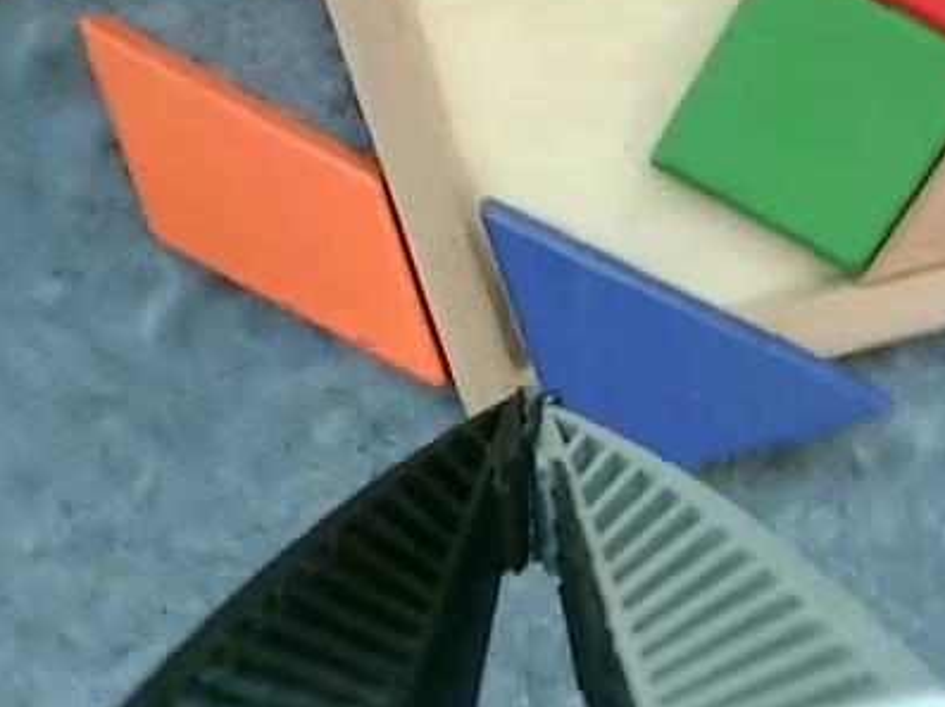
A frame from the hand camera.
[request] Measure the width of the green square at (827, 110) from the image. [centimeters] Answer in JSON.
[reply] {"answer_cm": 3.6}
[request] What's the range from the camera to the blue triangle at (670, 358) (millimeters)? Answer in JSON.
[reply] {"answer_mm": 162}
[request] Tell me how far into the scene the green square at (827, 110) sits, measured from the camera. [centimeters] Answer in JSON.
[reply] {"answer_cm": 15.1}
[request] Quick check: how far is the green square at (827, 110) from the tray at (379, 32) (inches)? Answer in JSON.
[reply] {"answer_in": 2.5}
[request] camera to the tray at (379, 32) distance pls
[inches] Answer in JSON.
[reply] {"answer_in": 6.0}
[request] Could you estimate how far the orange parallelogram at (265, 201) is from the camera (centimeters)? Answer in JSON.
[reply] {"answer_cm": 15.8}
